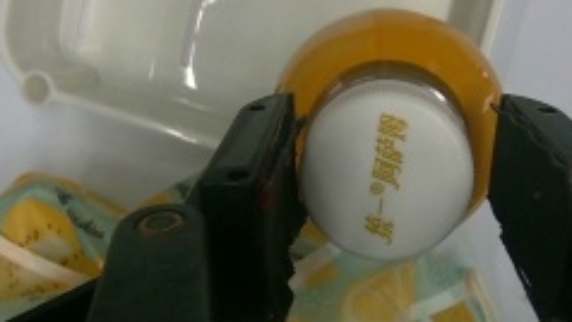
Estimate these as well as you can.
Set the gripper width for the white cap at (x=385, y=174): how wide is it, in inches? roughly 1.2 inches
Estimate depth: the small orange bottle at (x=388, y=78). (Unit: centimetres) The depth is 9.3 centimetres.
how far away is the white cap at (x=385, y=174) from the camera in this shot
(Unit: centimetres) 9.3 centimetres.
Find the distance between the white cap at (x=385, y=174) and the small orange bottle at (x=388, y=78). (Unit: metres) Straight line: 0.017 metres.
